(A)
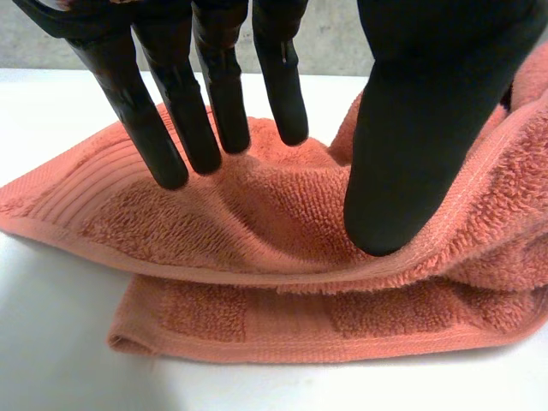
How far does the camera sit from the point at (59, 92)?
15.4 inches
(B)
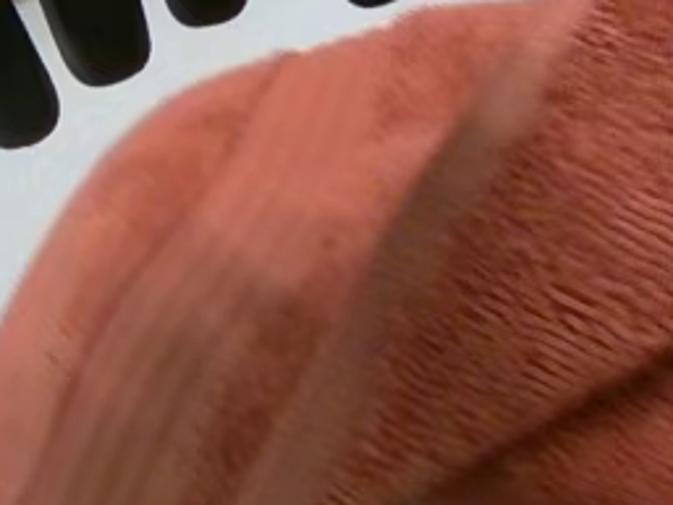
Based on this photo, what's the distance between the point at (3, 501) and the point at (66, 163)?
7.2 inches
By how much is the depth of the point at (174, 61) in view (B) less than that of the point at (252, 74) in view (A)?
13.1 inches
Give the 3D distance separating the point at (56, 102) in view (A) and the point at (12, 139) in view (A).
5.1 inches
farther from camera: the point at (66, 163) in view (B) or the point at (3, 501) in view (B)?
the point at (66, 163) in view (B)
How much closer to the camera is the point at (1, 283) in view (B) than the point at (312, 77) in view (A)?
19.3 inches
